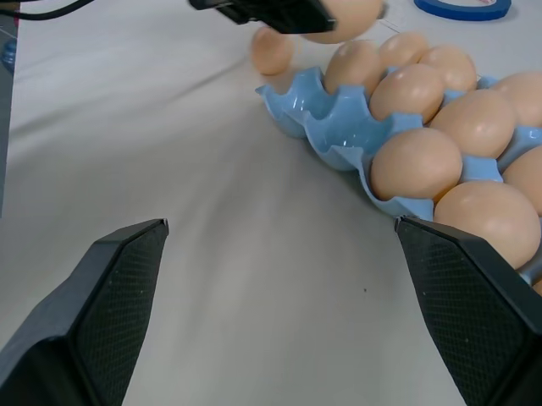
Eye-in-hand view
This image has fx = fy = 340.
What's the z-distance of point 472,164 from the camera? [cm] A rough figure will do. Say it as you would aloud. seventeen centimetres
Along the viewing direction, how far away is point 506,87? [cm] A rough figure will do. Say it as you would aloud. twenty-one centimetres
Any idea how far point 152,106 is from point 506,87? [cm] A rough figure will do. Say it as you would aloud. twenty-six centimetres
camera distance: point 105,255 less than point 152,106? (yes/no) yes
Please tell me the depth of point 253,66 as seen from the camera. [cm] A rough figure will do. Say it as you would aloud. thirty-three centimetres
